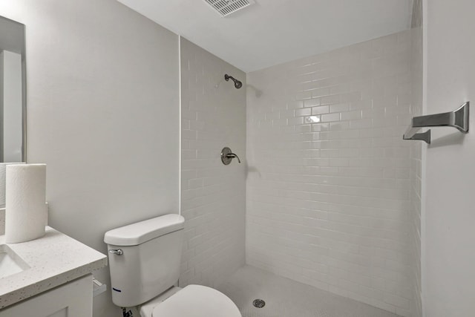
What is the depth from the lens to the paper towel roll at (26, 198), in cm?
86.0
